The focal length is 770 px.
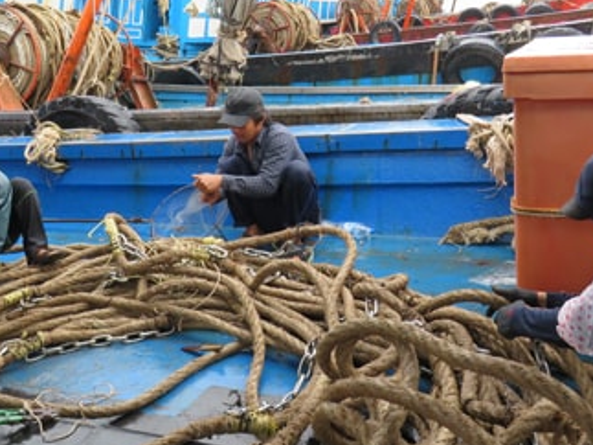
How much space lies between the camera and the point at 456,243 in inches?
176

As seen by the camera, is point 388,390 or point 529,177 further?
point 529,177

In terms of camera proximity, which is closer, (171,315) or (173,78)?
(171,315)

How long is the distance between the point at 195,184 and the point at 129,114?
95.1 inches

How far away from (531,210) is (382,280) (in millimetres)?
750

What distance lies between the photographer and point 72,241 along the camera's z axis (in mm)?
4996

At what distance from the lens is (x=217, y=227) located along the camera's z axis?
15.2 ft

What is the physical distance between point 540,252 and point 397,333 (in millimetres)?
1227

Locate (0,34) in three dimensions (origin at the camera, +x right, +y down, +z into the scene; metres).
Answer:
(-2.81, -1.79, 7.29)

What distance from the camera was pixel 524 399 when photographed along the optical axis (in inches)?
94.8

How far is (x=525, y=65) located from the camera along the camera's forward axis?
8.71 ft

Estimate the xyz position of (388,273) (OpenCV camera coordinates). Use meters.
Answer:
(0.48, 0.26, 4.01)

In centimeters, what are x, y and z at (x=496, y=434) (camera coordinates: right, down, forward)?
(54, 57, 207)

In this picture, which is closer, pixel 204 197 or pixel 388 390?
pixel 388 390

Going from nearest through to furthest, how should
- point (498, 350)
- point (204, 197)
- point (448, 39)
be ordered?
point (498, 350) < point (204, 197) < point (448, 39)

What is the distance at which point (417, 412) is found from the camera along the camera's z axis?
1722mm

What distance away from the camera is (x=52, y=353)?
3.08 meters

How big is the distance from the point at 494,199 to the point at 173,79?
24.9 feet

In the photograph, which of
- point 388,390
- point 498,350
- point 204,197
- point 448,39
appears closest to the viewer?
point 388,390

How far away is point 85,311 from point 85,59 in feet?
15.2

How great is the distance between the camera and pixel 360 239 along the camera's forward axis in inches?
184

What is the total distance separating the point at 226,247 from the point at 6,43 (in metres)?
4.74

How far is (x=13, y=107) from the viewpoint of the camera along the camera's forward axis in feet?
23.8
